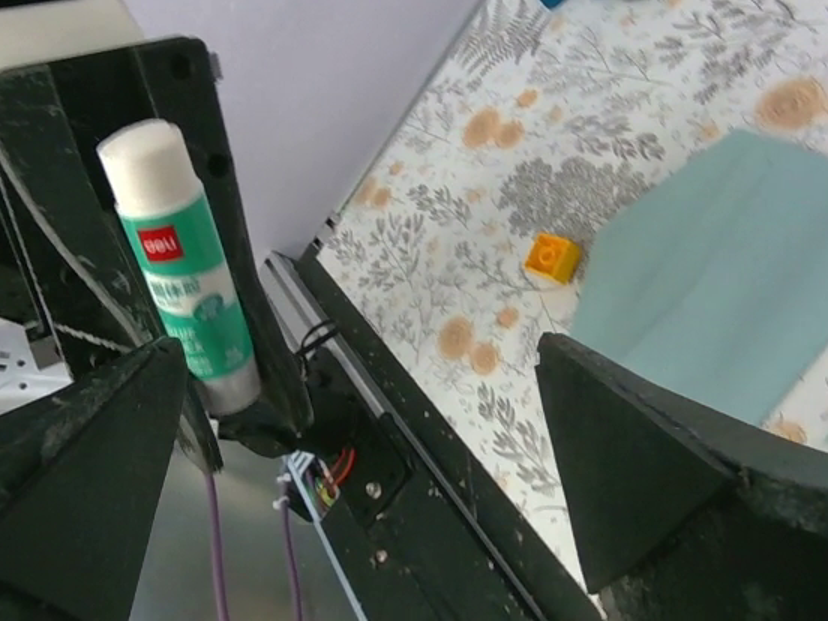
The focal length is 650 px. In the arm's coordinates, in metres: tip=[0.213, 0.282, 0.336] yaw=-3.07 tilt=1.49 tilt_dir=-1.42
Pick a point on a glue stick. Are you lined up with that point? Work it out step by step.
Glue stick: at (159, 197)
Going straight down, the gripper lands at: (815, 540)
Error right in the picture ≈ -0.007 m
Error up in the picture ≈ 0.020 m
Picture right, in the arm's axes = (cos(yaw), sin(yaw)) = (cos(-3.07), sin(-3.07)) = (-0.997, -0.072)
Picture up, in the arm's axes = (-sin(yaw), cos(yaw)) = (0.072, -0.997)
Move = error right * picture right + error up * picture up = -0.007 * (-0.997, -0.072) + 0.020 * (0.072, -0.997) = (0.008, -0.019) m
New position = tip + move = (0.213, 0.282) + (0.008, -0.019) = (0.221, 0.263) m
Length of the move = sqrt(0.008^2 + (-0.019)^2) = 0.021 m
Lined up (within 0.02 m)? 0.021 >= 0.02, so no
